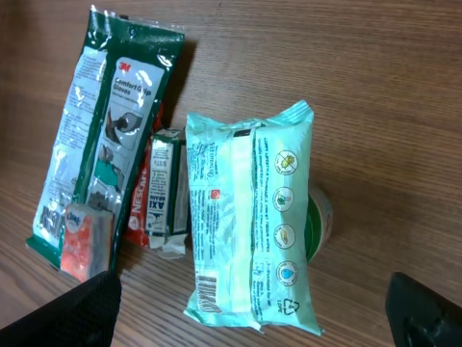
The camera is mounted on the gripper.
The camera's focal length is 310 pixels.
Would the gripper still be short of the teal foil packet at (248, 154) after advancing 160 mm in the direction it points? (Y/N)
N
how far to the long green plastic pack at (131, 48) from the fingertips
About 30.7 cm.
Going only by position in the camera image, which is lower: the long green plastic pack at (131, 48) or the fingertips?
The fingertips.
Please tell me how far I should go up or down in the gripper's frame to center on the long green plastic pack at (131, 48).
5.4 cm up.
